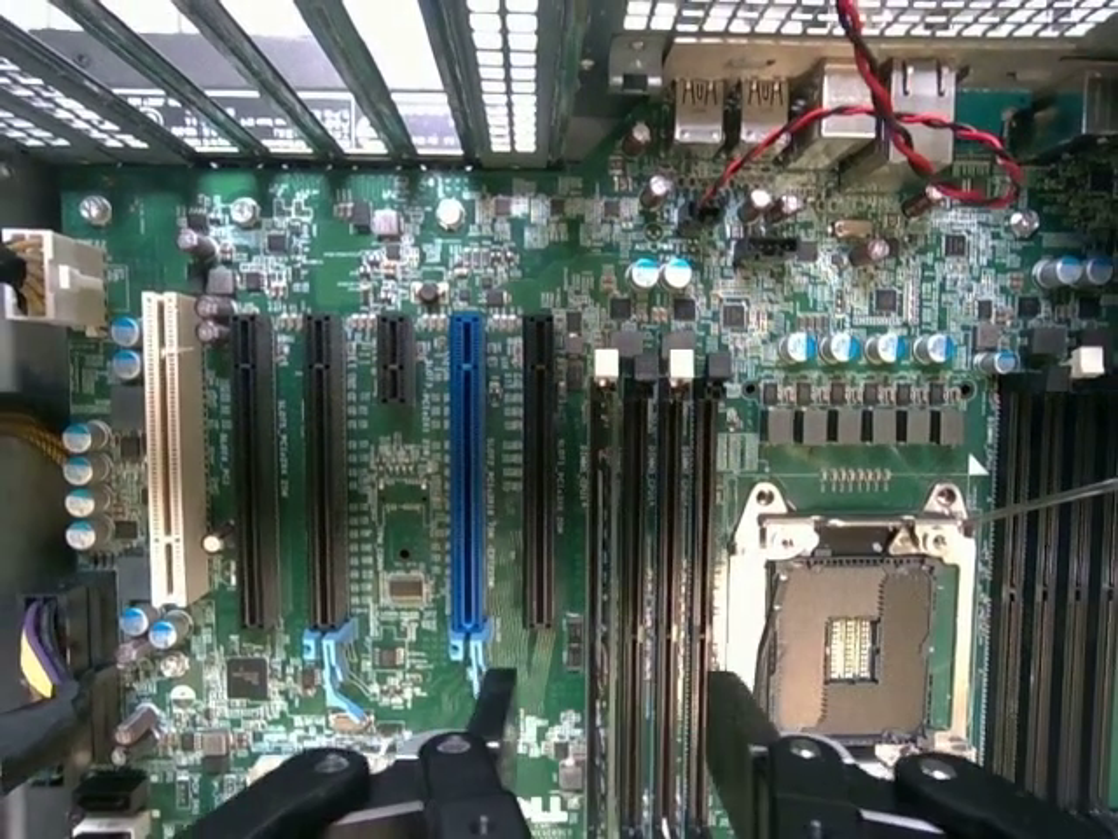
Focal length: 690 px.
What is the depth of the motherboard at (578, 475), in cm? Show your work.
Physical size: about 27.1 cm
Endpoints: (72, 483), (994, 470)
Apparent size = sqrt((994 - 72)^2 + (483 - 470)^2) = 922 px
Distance = focal length * physical size / apparent size = 690 * 27.1 / 922 = 20.3 cm
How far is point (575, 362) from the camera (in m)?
0.203
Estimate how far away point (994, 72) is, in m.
0.178
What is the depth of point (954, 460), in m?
0.208
